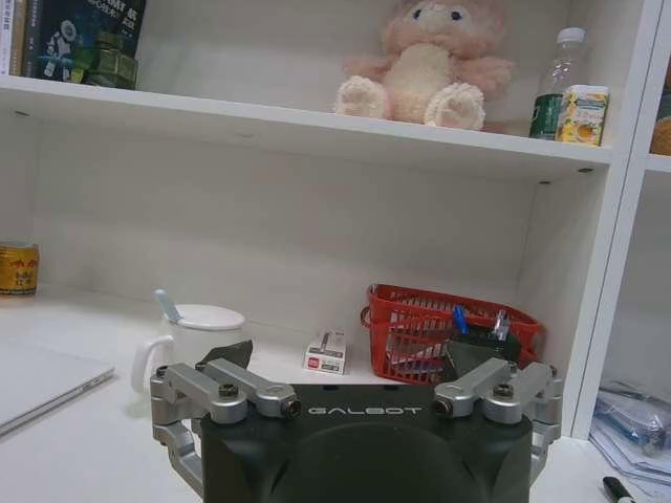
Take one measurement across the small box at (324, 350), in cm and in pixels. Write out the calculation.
Physical size ≈ 5.6 cm
Edge pixels: (307, 348), (345, 353)
Size in pixels = √((345 − 307)² + (353 − 348)²) = 38 px
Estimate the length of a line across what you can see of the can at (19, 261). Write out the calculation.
Physical size ≈ 9.2 cm
Edge pixels: (19, 242), (19, 296)
Size in pixels = 296 − 242 = 54 px
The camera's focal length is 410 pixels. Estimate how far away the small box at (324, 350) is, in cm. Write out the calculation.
Distance = focal length × physical size / size in pixels = 410 × 5.6 / 38 = 60.4 cm
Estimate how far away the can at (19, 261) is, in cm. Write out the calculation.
Distance = focal length × physical size / size in pixels = 410 × 9.2 / 54 = 69.9 cm
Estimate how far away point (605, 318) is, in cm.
47.8
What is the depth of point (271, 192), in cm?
76.7
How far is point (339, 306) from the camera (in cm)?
76.2
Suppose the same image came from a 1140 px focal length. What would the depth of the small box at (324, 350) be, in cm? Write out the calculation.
Distance = focal length × physical size / size in pixels = 1140 × 5.6 / 38 = 168.0 cm
